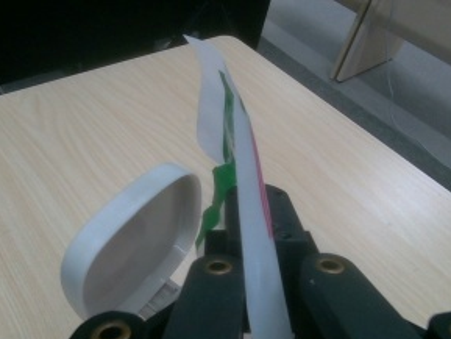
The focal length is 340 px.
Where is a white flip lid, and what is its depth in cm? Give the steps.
Position in the image: (128, 235)
Endpoints: (73, 310), (196, 177)
Size in the image = √((196 - 73)² + (310 - 177)²) = 181 px
True size ≈ 7.1 cm
Distance = focal length · true size / size in the image = 340 · 7.1 / 181 = 13.3 cm
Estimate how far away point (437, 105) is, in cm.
175.2
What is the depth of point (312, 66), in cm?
180.8
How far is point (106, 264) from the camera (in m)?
0.13
